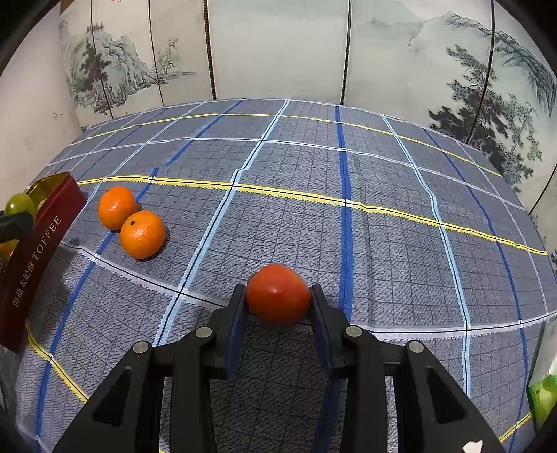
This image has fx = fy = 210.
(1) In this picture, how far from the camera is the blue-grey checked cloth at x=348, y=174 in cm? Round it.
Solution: Looking through the camera, the blue-grey checked cloth at x=348, y=174 is about 21 cm away.
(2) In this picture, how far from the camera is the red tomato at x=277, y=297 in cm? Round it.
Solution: Looking through the camera, the red tomato at x=277, y=297 is about 10 cm away.
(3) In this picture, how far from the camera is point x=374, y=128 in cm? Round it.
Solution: Looking through the camera, point x=374, y=128 is about 31 cm away.
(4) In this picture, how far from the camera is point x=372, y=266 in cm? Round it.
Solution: Looking through the camera, point x=372, y=266 is about 14 cm away.
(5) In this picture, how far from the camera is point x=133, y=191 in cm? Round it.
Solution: Looking through the camera, point x=133, y=191 is about 20 cm away.
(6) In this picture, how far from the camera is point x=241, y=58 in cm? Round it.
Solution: Looking through the camera, point x=241, y=58 is about 57 cm away.
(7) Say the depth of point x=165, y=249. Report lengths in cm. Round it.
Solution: The camera sees point x=165, y=249 at a depth of 15 cm.
